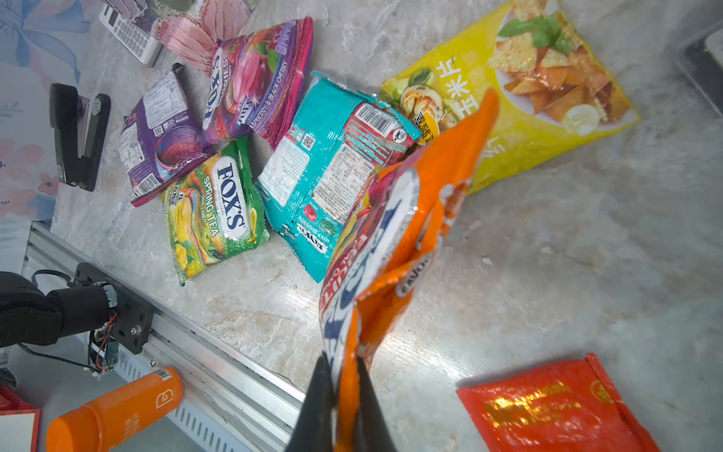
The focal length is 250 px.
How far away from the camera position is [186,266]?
309 mm

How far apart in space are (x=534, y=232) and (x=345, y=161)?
0.553 feet

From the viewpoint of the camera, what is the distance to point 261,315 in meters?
0.299

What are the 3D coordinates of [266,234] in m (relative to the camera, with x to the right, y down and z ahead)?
(-0.080, 0.008, 0.266)

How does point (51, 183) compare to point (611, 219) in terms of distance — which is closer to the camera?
point (611, 219)

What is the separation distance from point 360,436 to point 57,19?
817 mm

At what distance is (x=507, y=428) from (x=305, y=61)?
1.182 feet

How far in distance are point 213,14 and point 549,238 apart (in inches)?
15.98

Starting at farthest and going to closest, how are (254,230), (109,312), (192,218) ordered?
1. (109,312)
2. (192,218)
3. (254,230)

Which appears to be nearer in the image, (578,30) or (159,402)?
(578,30)

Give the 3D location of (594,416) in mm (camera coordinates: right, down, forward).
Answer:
(173, 121, 173)

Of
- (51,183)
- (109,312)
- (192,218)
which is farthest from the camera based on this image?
(51,183)

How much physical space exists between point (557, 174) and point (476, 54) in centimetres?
11.2

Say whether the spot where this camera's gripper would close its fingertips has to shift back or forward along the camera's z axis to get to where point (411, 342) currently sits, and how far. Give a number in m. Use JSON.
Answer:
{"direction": "forward", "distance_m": 0.141}

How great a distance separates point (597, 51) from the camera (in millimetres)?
195

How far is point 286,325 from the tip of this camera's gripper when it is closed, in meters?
0.208

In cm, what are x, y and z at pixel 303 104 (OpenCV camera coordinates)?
(-4.0, -11.7, 25.9)

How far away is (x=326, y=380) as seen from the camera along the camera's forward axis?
0.071 meters

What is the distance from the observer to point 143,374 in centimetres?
36.7

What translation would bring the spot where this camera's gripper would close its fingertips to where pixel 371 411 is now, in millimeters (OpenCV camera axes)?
(8, -6, -30)

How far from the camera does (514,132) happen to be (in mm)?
192

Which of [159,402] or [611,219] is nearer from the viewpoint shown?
[611,219]

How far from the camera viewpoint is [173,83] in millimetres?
341

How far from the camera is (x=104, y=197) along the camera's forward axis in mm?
432

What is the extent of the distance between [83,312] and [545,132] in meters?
0.572

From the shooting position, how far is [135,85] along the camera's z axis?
41.3cm

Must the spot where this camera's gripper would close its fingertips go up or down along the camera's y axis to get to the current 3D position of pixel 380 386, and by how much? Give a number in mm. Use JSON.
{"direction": "down", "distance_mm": 94}
